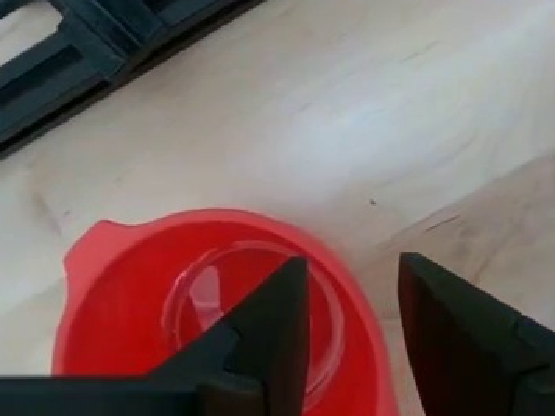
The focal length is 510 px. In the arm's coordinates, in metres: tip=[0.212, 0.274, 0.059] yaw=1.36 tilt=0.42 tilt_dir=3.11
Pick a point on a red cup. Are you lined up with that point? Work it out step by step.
Red cup: at (161, 274)
Going straight down, the gripper lands at: (350, 256)
Gap right in the picture ≈ -0.058 m
Gap up in the picture ≈ -0.004 m
Picture right, in the arm's axes = (cos(yaw), sin(yaw)) = (cos(1.36), sin(1.36)) = (0.209, 0.978)
Picture up, in the arm's axes = (-sin(yaw), cos(yaw)) = (-0.978, 0.209)
Move = gap right · picture right + gap up · picture up = -0.058 · (0.209, 0.978) + (-0.004) · (-0.978, 0.209) = (-0.008, -0.058) m
Goal = tip + move = (0.212, 0.274) + (-0.008, -0.058) = (0.204, 0.216) m
Length of the move = √((-0.008)² + (-0.058)²) = 0.059 m
Lined up (within 0.02 m)? 0.059 ≥ 0.02, so no
